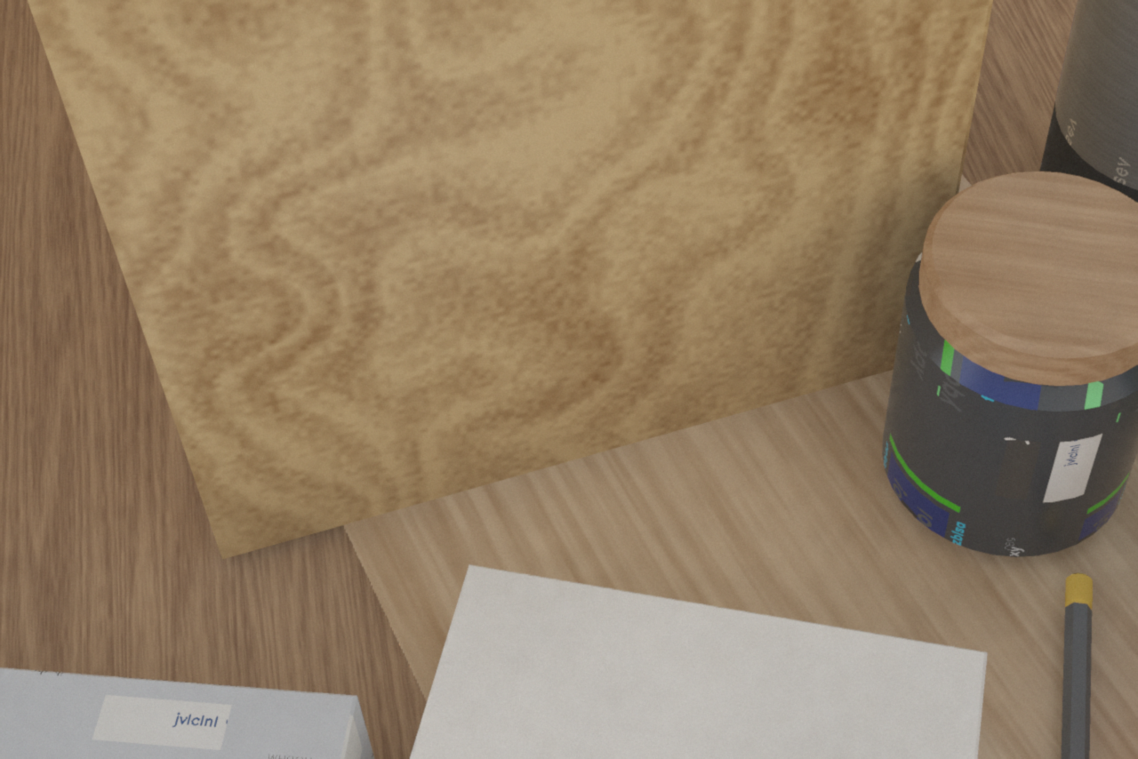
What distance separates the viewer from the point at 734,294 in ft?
1.694

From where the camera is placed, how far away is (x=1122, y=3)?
522 mm

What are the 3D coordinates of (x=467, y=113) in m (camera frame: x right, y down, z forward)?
(-0.024, -0.064, 0.433)

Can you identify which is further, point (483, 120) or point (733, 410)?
point (733, 410)

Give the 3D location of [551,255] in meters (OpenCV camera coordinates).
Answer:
(-0.005, -0.033, 0.480)

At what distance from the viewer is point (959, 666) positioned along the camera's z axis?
465mm

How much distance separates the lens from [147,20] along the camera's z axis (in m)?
0.385

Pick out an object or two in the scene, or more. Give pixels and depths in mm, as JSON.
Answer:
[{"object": "jar", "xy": [1018, 365], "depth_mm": 458}]

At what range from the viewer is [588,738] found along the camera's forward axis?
457 mm

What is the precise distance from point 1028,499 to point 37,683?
0.881 ft

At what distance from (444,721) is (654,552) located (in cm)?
9.7

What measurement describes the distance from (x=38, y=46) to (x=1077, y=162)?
0.385 metres

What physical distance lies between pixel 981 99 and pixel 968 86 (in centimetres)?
17.4

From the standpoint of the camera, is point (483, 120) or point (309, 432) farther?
point (309, 432)

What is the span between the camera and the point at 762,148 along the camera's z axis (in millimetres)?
474

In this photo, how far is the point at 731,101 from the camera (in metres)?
0.457

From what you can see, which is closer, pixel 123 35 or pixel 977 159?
pixel 123 35

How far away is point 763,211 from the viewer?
493mm
